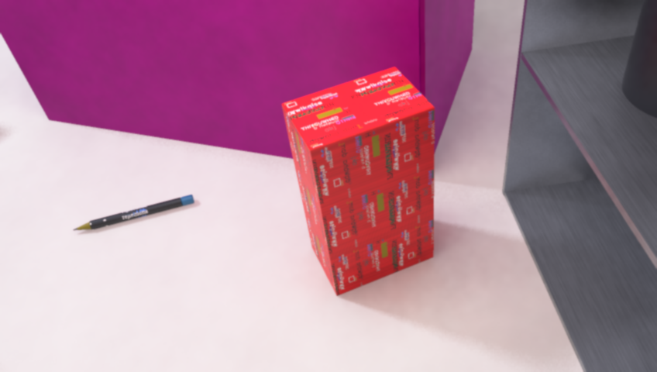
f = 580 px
Depth reading at the surface at <559, 211>? Round it. Tell me briefly. Answer: Looks like 0.55 meters.
If I drew a straight line from the surface at <559, 211> to the surface at <380, 181>, how long would it be? Round it. Tell me briefly. Answer: Best guess: 0.21 meters.
How distant is the pen at <137, 212> from the box at <366, 176>? Round it. Tell me briefly. Answer: Roughly 0.29 meters.
